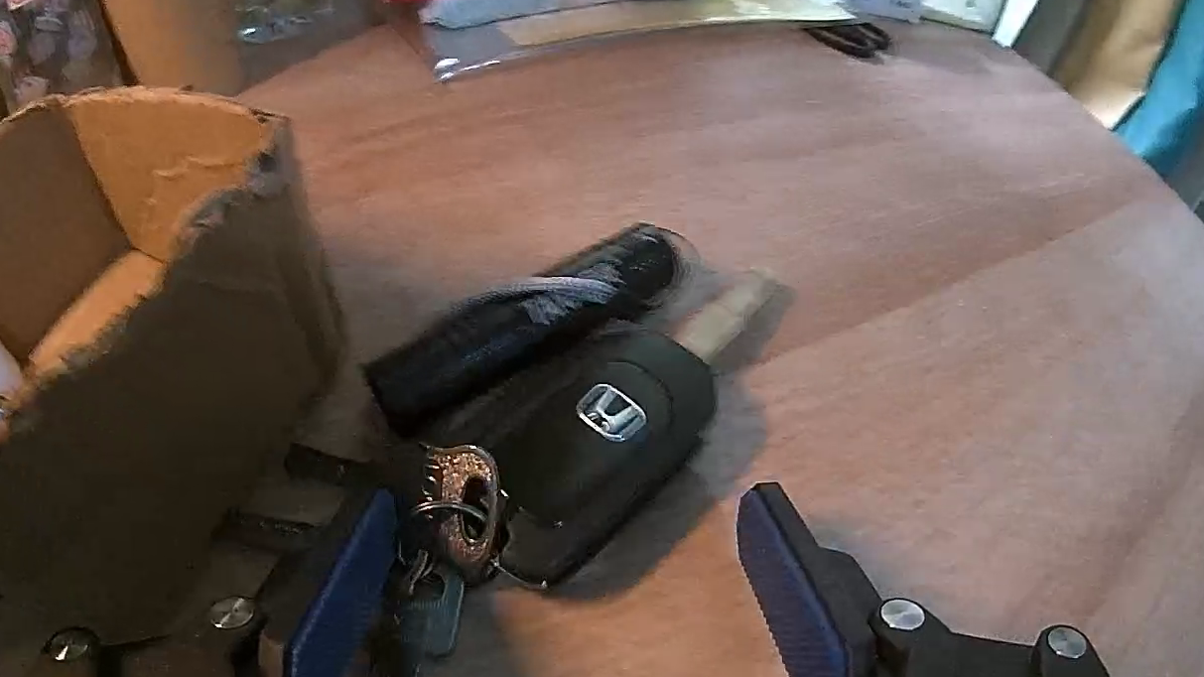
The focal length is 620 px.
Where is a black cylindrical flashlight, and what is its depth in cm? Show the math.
Pixel: (517, 326)
Edge pixels: (506, 283), (546, 360)
Apparent span = sqrt((546 - 506)^2 + (360 - 283)^2) = 87 px
Real span: about 2.1 cm
Distance from the camera = focal length * real span / apparent span = 620 * 2.1 / 87 = 15.0 cm
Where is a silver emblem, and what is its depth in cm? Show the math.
Pixel: (610, 427)
Edge pixels: (584, 394), (637, 433)
Apparent span = sqrt((637 - 584)^2 + (433 - 394)^2) = 66 px
Real span: about 1.4 cm
Distance from the camera = focal length * real span / apparent span = 620 * 1.4 / 66 = 13.2 cm
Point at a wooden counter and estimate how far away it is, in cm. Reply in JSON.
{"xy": [924, 276], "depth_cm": 18.5}
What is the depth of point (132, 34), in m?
0.198
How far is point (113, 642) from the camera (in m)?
0.089
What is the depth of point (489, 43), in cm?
27.4
